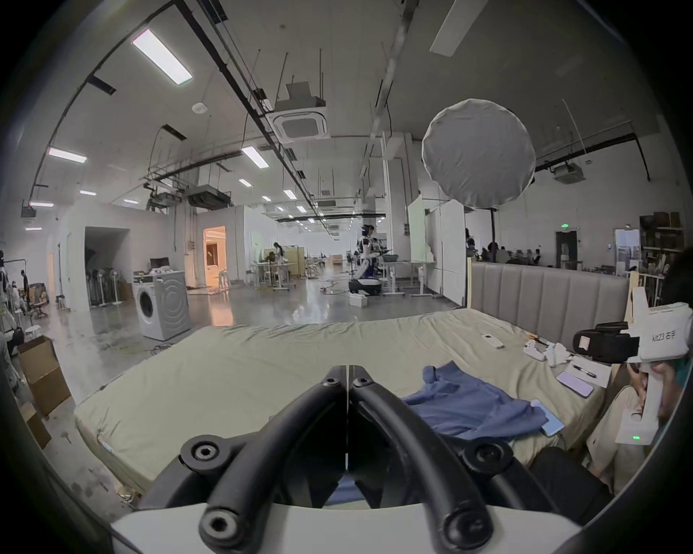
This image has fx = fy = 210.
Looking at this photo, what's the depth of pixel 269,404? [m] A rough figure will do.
0.52
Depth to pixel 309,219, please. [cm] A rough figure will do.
765
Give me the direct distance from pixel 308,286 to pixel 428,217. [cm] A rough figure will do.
385
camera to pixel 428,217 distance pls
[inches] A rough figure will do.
168
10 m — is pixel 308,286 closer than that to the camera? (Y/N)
Y.
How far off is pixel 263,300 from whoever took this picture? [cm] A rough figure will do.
448
